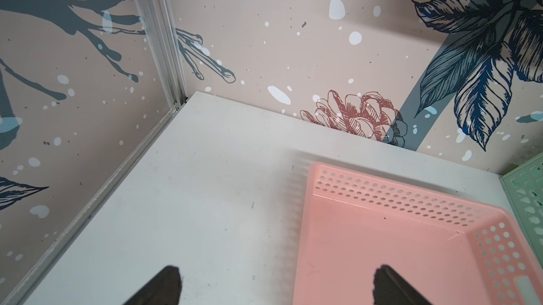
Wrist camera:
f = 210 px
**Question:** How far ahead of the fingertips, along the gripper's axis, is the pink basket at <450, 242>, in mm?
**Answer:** 214mm

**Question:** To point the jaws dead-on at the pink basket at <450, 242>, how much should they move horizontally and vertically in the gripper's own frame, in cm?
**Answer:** 31.9cm to the right and 22.3cm down

